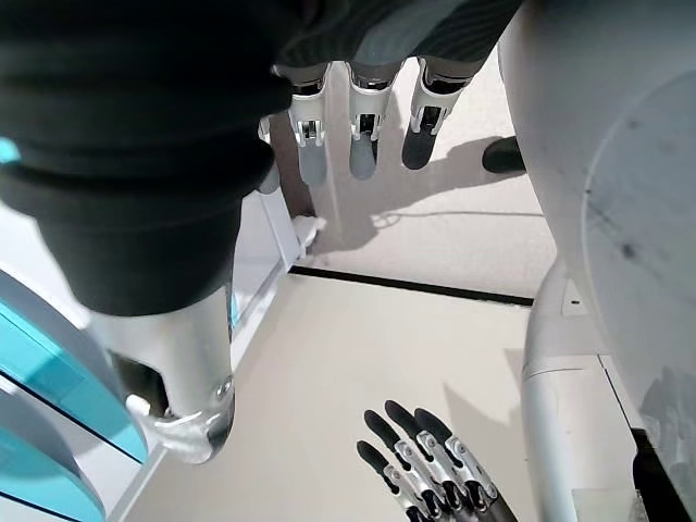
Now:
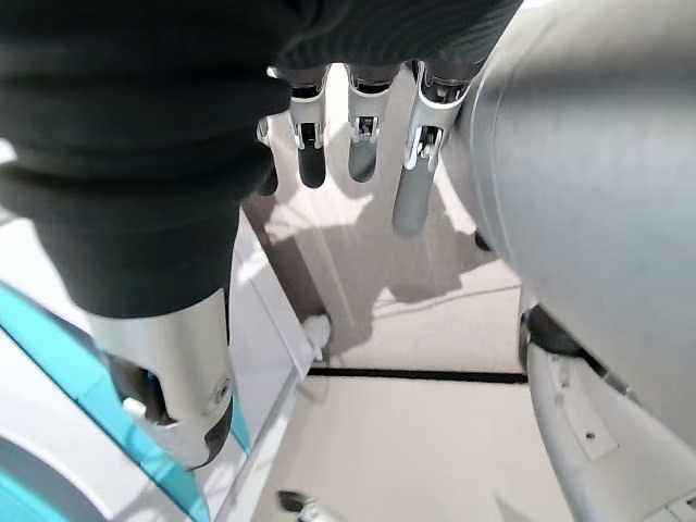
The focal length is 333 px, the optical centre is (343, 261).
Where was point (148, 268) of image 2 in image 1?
on the gripper
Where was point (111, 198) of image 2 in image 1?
on the gripper
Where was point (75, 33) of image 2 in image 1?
on the gripper
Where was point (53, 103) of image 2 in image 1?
on the gripper
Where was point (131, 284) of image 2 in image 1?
on the gripper
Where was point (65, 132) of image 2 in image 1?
on the gripper
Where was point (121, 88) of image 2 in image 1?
on the gripper
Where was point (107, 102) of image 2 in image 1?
on the gripper
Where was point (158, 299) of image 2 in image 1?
on the gripper
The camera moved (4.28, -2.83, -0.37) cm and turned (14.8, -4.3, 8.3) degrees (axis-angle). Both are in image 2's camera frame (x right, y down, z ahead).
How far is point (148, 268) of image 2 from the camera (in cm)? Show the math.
Match in image 1: it moves with the camera, so can't triangulate
Estimated depth ≈ 5.4 cm
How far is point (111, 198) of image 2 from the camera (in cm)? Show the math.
Match in image 1: it moves with the camera, so can't triangulate
Estimated depth ≈ 4.7 cm
